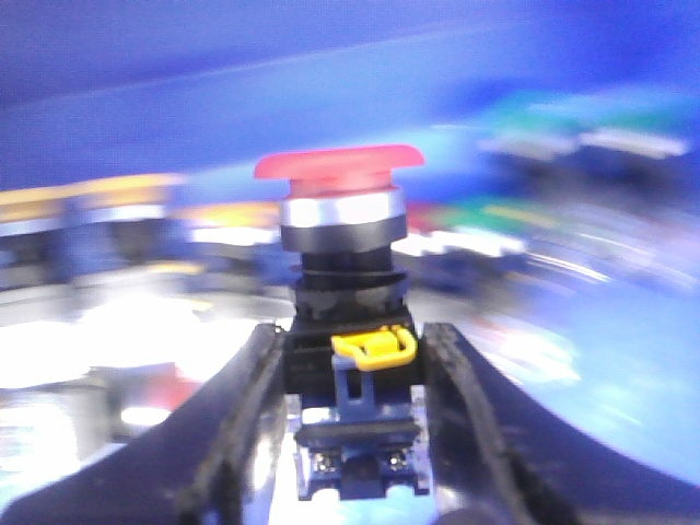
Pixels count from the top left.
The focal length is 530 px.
(1) what is distance of point (283, 22) to the camera
Solution: 9.3 inches
(2) Ranking point (374, 249) and point (41, 163) by distance from the camera, which comes out farther?
Solution: point (41, 163)
(3) Quick one: depth of point (201, 423)?
Solution: 2.8 inches
(4) What's the depth of point (276, 468) in this frame?
Solution: 3.9 inches
(5) Say the depth of point (62, 166).
Solution: 10.0 inches
